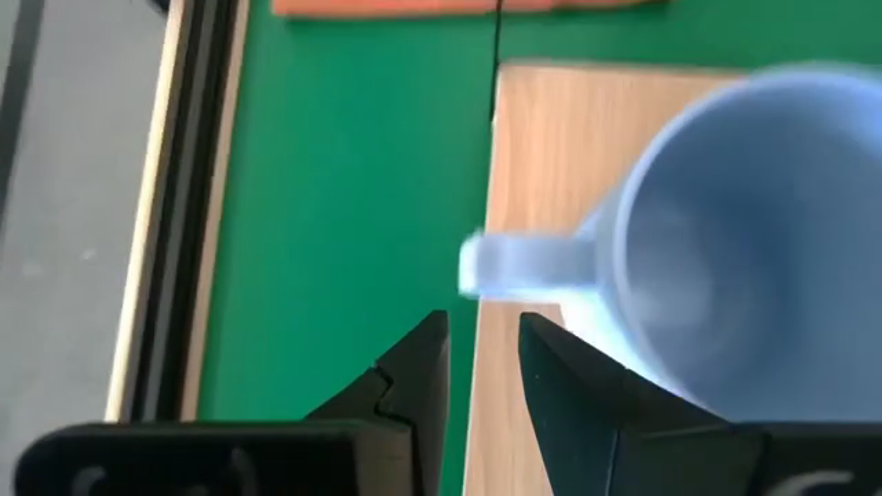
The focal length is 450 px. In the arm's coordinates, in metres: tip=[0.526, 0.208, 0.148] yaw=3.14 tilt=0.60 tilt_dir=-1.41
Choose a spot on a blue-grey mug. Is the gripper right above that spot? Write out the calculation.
Blue-grey mug: at (711, 280)
Spot straight below the gripper: (490, 343)
Gap right in the image ~ 0.081 m
Gap up in the image ~ 0.021 m
Image right, in the arm's axes = (cos(yaw), sin(yaw)) = (cos(3.14), sin(3.14)) = (-1.000, 0.002)
Image up, in the arm's axes = (-sin(yaw), cos(yaw)) = (-0.002, -1.000)
Move = gap right * image right + gap up * image up = 0.081 * (-1.000, 0.002) + 0.021 * (-0.002, -1.000) = (-0.081, -0.021) m
Goal = tip + move = (0.526, 0.208) + (-0.081, -0.021) = (0.445, 0.187) m
Length of the move = sqrt((-0.081)**2 + (-0.021)**2) = 0.084 m
Lined up (within 0.02 m)? 0.084 >= 0.02, so no
